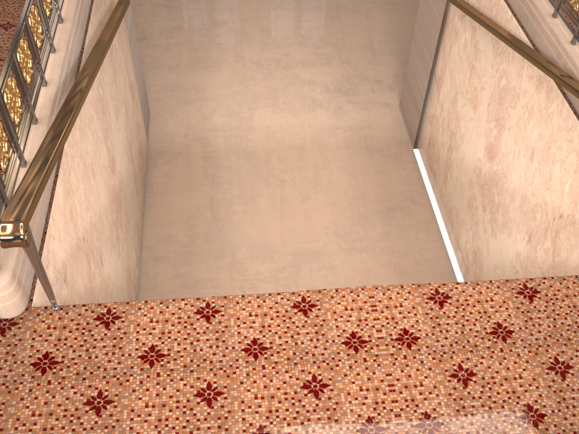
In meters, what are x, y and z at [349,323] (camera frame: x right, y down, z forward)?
(0.35, 0.62, 3.61)

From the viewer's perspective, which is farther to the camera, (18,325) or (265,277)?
(265,277)

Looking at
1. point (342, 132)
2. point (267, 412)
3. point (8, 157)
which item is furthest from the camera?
point (342, 132)

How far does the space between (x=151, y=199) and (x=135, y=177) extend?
0.70 metres

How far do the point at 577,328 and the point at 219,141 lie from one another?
22.0 ft

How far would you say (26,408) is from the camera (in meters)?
3.19

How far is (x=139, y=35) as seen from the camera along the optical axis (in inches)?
451

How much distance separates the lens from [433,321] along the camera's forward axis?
3.64 meters

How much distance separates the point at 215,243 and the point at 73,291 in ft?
11.5

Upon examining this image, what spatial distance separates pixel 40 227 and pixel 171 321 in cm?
111

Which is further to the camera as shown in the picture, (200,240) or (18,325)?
(200,240)

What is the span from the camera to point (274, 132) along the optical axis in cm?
967

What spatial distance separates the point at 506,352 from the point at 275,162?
6078 millimetres

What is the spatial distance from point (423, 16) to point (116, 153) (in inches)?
185

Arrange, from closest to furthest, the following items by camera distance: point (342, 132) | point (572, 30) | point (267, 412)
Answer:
1. point (267, 412)
2. point (572, 30)
3. point (342, 132)

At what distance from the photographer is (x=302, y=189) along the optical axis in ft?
28.9

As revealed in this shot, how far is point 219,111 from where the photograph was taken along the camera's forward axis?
10000 millimetres

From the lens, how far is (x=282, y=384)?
3321mm

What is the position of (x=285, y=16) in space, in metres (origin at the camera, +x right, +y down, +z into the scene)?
(-0.07, -3.70, 12.10)

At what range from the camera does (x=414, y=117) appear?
938 cm

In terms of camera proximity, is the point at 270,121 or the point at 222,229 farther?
the point at 270,121

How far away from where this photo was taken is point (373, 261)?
791cm

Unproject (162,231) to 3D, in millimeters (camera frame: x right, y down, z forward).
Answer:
(-1630, 190, 8173)
